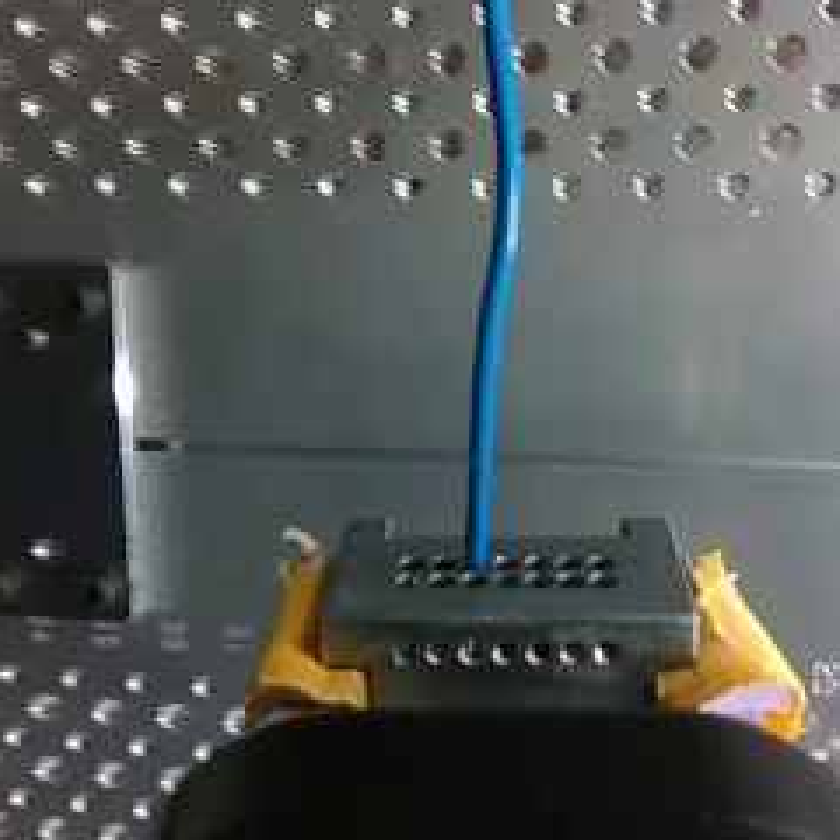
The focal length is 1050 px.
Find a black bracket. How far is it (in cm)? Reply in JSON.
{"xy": [43, 425], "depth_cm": 29.0}
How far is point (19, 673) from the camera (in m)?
0.311
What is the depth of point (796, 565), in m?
0.269
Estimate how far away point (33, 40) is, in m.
0.273
